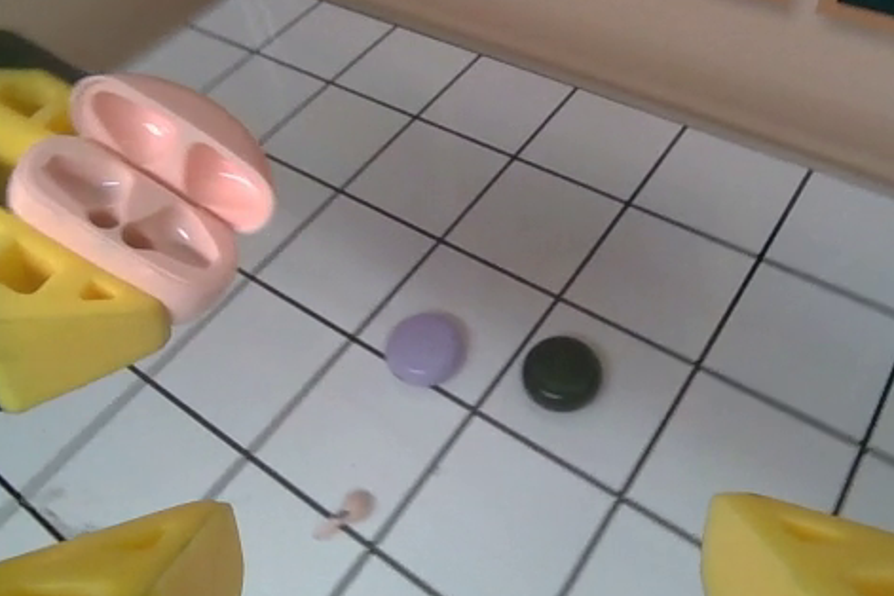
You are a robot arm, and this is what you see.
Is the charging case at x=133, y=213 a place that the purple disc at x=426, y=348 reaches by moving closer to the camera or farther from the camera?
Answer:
closer
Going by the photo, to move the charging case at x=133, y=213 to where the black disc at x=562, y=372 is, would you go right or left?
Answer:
right
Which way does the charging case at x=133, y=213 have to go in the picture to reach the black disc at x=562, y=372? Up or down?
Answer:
down
